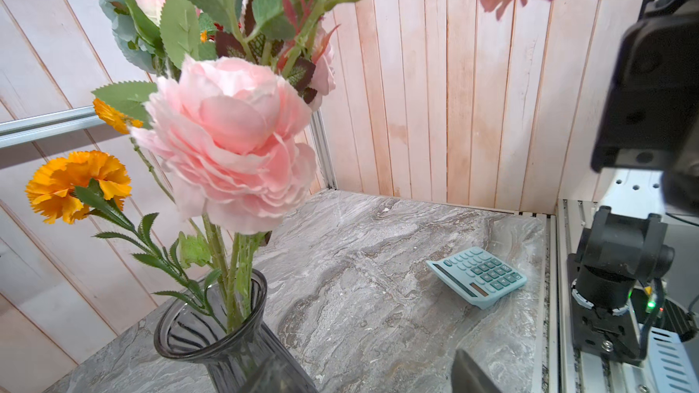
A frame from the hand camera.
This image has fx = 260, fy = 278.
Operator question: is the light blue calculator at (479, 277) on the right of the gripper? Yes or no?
Yes
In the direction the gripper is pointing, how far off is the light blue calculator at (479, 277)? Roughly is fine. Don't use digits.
Two hundred ninety-eight millimetres
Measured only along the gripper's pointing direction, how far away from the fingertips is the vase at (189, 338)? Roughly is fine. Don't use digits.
Ninety-nine millimetres
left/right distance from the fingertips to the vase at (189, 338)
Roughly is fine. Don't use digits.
Left by one hundred fifty-seven millimetres
